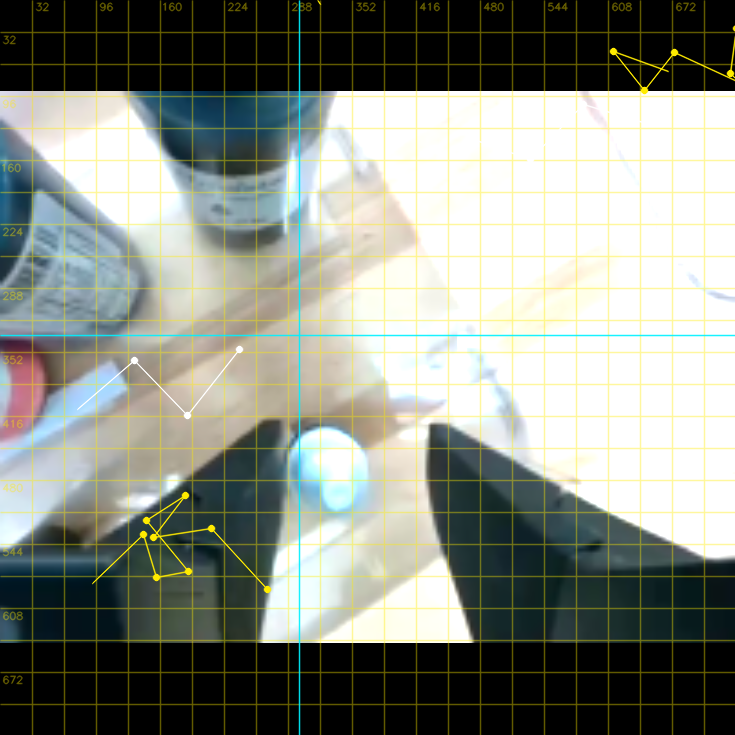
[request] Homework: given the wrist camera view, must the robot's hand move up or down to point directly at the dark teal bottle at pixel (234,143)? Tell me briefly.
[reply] Up, in the camera frame.
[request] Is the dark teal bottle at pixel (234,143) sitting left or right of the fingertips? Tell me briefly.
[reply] Confirmed: left.
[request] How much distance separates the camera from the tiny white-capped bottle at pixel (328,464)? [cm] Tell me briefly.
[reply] The depth is 10.0 cm.
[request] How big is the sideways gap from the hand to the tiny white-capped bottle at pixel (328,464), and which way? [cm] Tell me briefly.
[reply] From here, 0.8 cm to the left.
